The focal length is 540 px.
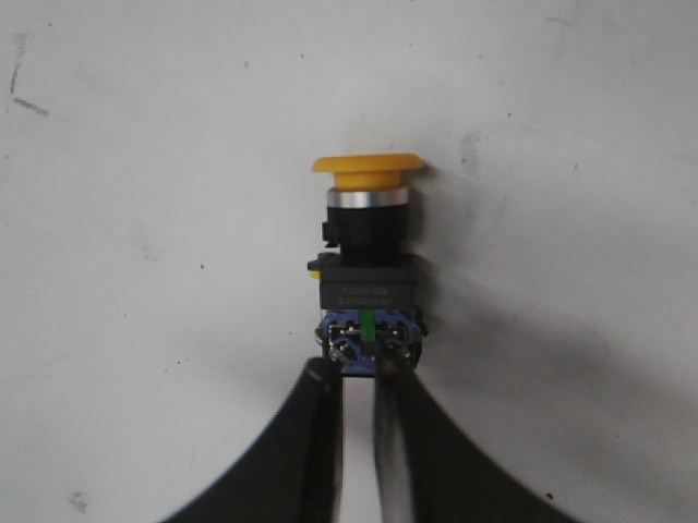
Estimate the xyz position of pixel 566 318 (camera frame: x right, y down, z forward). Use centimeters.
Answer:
(8.0, 2.5, 19.6)

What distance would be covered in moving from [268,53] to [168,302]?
0.349 ft

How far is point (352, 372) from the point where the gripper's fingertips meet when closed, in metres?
0.06

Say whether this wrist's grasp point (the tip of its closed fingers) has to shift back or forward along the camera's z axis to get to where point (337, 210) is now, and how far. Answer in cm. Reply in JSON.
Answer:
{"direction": "forward", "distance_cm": 5.8}

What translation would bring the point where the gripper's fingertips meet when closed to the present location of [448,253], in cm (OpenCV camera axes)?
(3.6, -3.0, 8.4)

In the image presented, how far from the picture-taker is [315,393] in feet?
0.31

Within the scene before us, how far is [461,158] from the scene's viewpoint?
196mm

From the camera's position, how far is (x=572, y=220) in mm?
192

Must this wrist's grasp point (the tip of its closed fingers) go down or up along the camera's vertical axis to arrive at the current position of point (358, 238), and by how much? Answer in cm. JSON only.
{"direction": "up", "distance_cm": 3.5}

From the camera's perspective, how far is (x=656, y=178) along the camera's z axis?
0.608 feet

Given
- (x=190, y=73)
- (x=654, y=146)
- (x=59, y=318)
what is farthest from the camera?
(x=59, y=318)

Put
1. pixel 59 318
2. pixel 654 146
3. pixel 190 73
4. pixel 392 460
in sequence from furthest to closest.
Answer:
pixel 59 318, pixel 190 73, pixel 654 146, pixel 392 460

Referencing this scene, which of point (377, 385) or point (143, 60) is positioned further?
point (143, 60)

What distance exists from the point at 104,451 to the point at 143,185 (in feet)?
0.38

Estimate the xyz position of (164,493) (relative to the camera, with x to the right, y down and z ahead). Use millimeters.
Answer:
(-77, 104, 231)

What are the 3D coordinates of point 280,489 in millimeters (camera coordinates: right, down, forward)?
(-8, 30, 68)

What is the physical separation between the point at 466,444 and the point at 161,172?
0.17 m

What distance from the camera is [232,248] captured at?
214 millimetres

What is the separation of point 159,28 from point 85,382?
0.15 m

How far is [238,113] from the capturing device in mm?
207

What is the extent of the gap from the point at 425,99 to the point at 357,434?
5.17 inches

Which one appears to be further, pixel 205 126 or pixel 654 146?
pixel 205 126

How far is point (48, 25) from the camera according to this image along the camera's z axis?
214 mm

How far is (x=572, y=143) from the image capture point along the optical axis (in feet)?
0.62

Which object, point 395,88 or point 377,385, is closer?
point 377,385

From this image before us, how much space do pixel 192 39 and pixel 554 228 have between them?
15.2 centimetres

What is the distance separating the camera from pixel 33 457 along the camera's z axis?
0.24m
